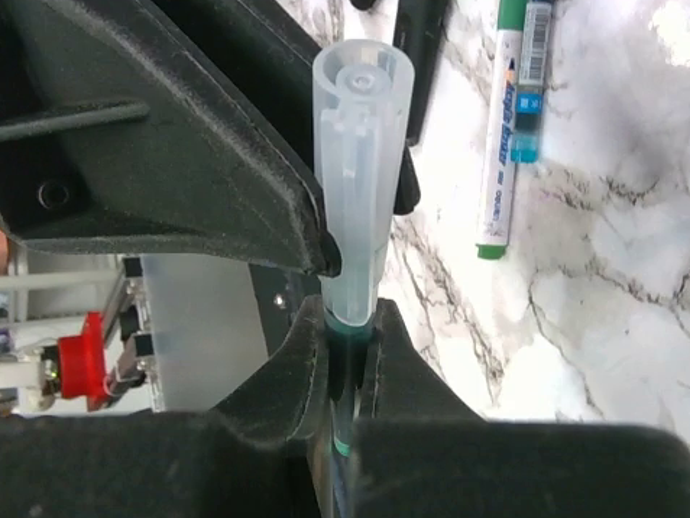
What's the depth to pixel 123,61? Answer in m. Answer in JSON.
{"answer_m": 0.080}
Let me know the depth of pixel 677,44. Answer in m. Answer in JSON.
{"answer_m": 0.167}
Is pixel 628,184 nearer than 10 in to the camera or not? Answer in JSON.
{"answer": true}
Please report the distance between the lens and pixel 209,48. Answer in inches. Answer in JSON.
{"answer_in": 4.0}
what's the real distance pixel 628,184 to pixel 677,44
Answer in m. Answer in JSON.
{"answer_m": 0.046}
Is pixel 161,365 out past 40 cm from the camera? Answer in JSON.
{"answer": true}
